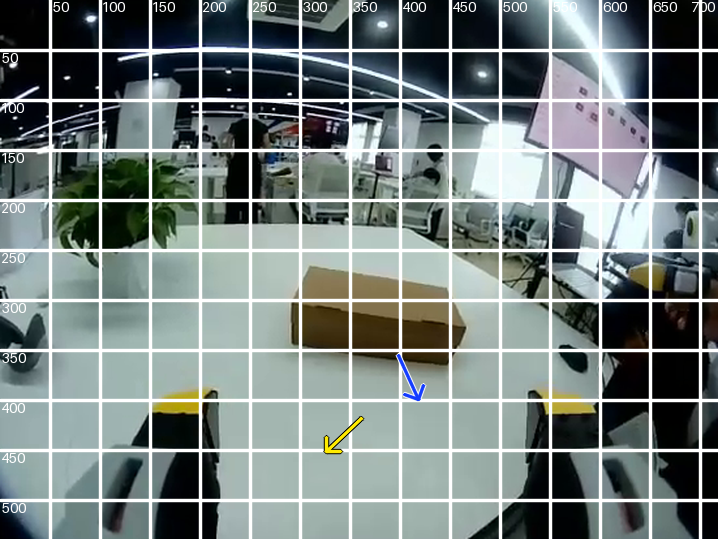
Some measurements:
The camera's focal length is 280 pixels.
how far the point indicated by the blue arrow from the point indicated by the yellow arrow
about 17.1 cm

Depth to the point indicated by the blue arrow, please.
about 38.8 cm

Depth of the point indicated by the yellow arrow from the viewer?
about 28.5 cm

